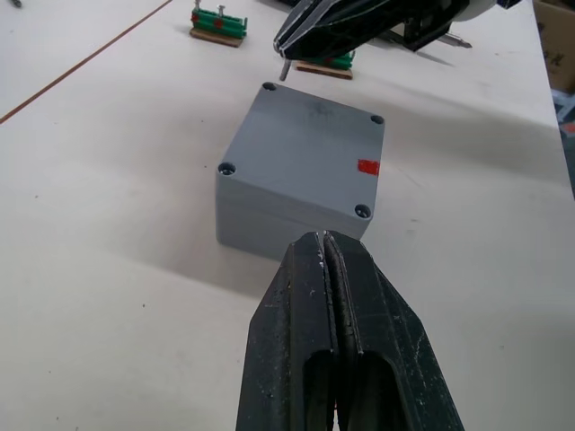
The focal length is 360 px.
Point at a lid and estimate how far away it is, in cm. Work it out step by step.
Location: (316, 158)
Edges: (235, 136), (377, 179)
Apparent span = sqrt((377 - 235)^2 + (179 - 136)^2) = 148 px
Physical span ≈ 6.8 cm
Distance = focal length * physical span / apparent span = 360 * 6.8 / 148 = 16.5 cm
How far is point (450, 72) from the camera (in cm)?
35.8
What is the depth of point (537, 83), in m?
0.38
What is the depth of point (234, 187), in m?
0.15
